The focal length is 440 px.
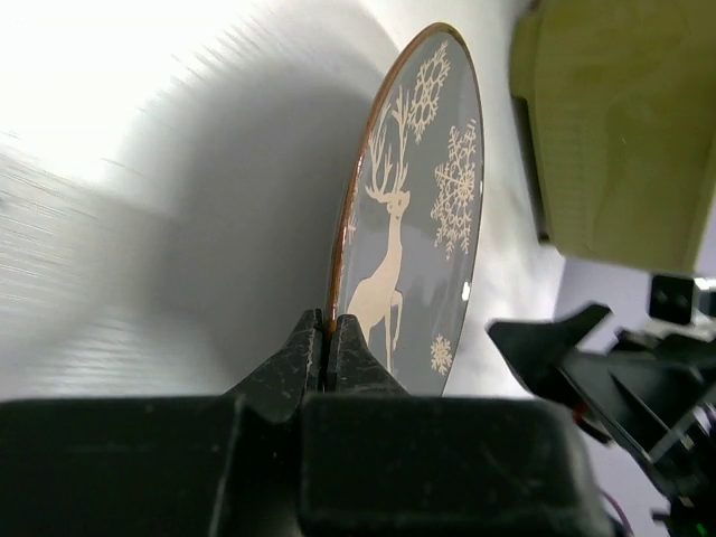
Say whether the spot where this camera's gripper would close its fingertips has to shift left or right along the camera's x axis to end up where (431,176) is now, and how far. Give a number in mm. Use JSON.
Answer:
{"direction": "right", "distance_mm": 43}

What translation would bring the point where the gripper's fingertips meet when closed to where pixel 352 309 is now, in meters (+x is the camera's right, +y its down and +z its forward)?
(0.007, -0.004, 0.007)

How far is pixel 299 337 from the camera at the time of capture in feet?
0.381

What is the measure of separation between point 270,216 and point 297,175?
0.96 inches

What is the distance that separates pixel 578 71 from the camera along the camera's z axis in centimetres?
35.7

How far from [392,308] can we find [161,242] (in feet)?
0.318

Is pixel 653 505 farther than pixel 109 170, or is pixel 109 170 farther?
pixel 653 505

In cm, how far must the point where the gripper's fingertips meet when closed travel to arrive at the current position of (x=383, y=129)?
6.9

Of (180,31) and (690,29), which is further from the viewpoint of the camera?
(690,29)

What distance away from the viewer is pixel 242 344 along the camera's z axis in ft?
0.631

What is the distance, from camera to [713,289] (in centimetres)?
33.0

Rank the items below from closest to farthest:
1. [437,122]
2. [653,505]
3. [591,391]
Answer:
[437,122] < [591,391] < [653,505]

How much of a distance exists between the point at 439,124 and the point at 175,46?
112 mm

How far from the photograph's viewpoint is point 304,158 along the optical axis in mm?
205

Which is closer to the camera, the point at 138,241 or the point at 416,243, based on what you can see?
the point at 138,241

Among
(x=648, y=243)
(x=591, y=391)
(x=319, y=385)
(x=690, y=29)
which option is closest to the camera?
(x=319, y=385)

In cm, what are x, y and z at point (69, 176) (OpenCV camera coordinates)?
(-8.2, -2.8, 12.8)

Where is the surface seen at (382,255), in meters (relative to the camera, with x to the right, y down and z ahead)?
(0.013, -0.007, 0.173)

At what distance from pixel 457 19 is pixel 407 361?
9.31 inches

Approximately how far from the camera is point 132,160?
0.142 metres

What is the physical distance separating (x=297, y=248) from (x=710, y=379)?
0.273 m

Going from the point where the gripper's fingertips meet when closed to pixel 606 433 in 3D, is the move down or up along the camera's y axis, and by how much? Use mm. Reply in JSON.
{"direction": "down", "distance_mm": 95}

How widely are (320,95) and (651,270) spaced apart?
0.466m

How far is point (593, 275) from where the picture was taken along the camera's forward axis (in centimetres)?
77.2

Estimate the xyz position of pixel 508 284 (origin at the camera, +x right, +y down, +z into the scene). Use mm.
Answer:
(179, 13, 493)

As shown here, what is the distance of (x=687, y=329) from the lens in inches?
13.47

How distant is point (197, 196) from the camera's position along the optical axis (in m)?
0.163
